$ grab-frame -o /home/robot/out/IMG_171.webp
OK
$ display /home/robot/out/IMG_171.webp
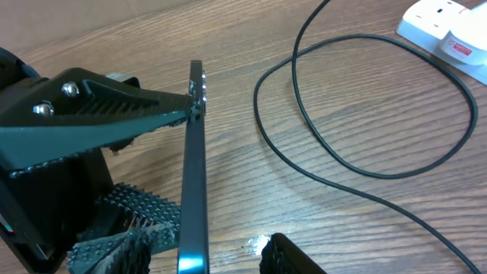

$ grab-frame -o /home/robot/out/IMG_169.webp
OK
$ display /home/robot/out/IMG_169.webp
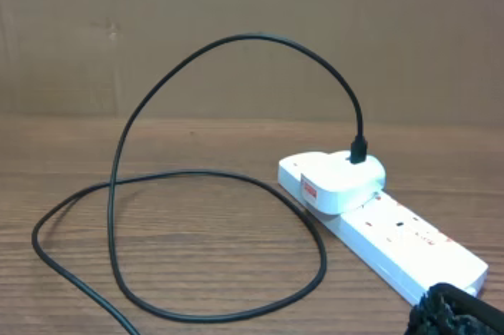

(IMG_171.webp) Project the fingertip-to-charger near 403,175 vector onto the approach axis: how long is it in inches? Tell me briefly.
Around 7.1 in to go.
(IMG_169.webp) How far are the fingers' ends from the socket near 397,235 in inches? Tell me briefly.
12.3 in, roughly.
